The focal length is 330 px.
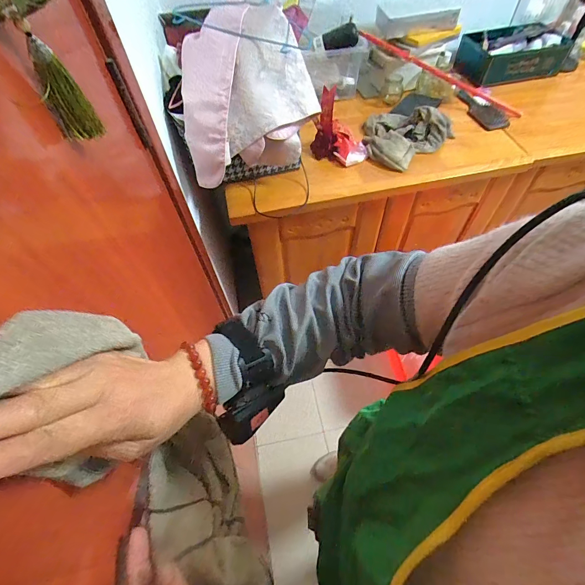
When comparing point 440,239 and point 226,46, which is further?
point 440,239

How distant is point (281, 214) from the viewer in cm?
86.5

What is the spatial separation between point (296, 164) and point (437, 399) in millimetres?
806

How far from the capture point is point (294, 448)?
49.35 inches

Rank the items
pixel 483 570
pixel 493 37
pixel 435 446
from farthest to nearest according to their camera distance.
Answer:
pixel 493 37 → pixel 435 446 → pixel 483 570

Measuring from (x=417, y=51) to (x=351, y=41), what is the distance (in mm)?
220

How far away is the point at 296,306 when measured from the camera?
0.324m

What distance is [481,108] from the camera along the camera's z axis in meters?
1.029

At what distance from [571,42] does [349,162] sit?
101.5cm

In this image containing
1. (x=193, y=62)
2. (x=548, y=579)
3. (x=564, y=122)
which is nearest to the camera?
(x=548, y=579)

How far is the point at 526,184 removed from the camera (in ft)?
3.388

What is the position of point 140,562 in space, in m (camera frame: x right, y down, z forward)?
(-0.125, 0.221, 0.271)

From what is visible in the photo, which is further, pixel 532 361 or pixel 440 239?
pixel 440 239

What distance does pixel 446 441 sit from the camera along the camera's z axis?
0.204m

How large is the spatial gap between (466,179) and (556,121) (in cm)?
39.1

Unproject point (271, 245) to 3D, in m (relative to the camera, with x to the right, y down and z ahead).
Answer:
(-0.063, -0.142, 1.000)

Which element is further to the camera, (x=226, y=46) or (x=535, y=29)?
(x=535, y=29)

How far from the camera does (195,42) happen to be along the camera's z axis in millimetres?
784

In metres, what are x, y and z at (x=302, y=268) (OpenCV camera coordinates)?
(0.035, -0.083, 1.133)

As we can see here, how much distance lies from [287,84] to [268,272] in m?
0.547

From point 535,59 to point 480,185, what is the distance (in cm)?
59.0

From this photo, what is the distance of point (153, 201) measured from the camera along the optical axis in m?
0.810

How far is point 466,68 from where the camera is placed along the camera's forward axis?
116.1 cm
